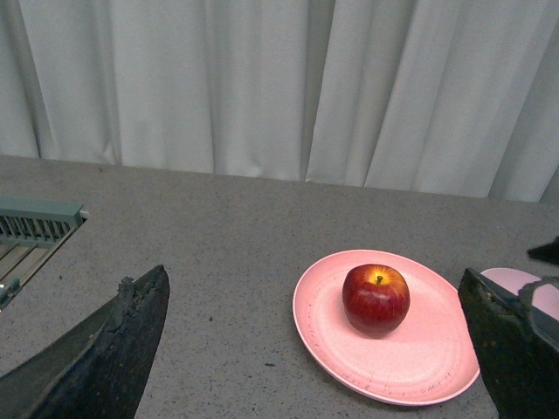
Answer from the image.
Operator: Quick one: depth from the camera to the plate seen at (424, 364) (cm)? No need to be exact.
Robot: 39 cm.
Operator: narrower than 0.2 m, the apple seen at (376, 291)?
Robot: Yes.
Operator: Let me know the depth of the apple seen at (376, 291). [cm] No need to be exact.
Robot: 39 cm.
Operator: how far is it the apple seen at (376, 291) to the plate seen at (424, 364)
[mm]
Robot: 103 mm.
